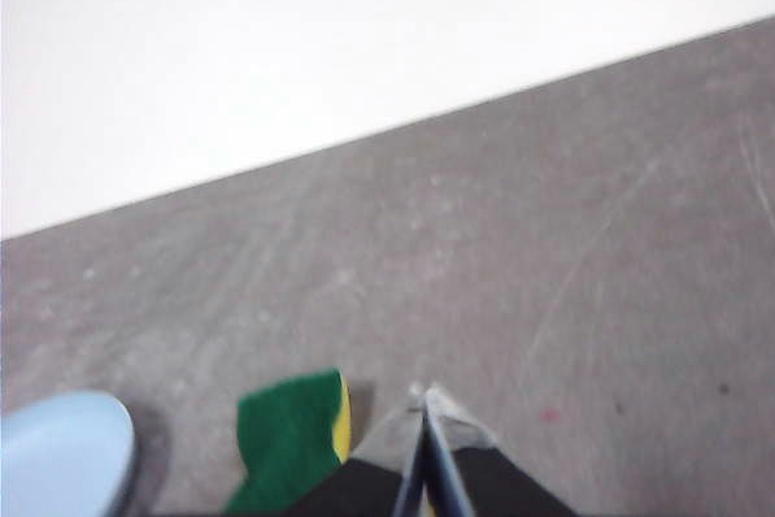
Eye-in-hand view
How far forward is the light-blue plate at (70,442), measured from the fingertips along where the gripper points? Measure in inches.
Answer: ~9.5 inches
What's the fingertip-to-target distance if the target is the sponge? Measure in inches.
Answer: ~8.7 inches
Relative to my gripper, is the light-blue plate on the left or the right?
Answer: left
